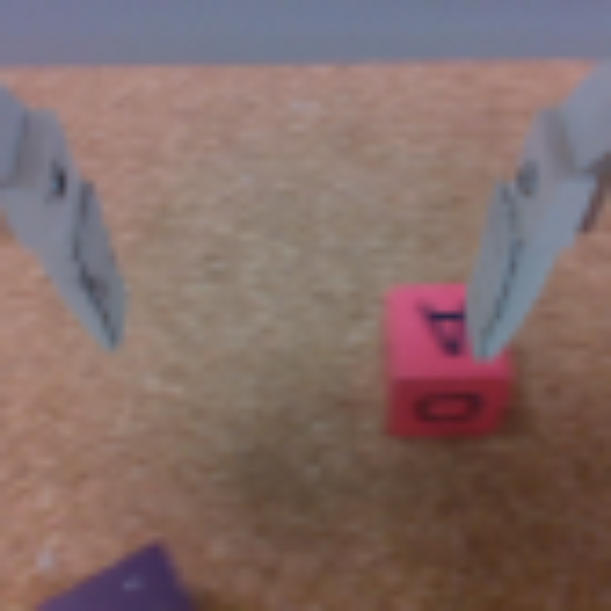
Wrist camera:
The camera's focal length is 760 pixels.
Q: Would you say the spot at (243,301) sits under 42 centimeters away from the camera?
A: Yes.
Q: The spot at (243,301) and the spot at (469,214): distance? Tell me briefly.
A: roughly 10.3 centimeters
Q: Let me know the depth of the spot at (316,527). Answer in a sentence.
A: It's 23.7 centimeters away.
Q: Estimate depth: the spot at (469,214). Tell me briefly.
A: Maybe 32.2 centimeters.
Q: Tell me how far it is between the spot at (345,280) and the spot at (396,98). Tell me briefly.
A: Roughly 11.8 centimeters in a straight line.
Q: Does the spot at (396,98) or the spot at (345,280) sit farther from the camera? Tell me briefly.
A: Looks like the spot at (396,98).
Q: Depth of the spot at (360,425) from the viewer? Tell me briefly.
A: 25.9 centimeters or so.
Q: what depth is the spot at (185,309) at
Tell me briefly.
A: Roughly 29.1 centimeters from the viewpoint.
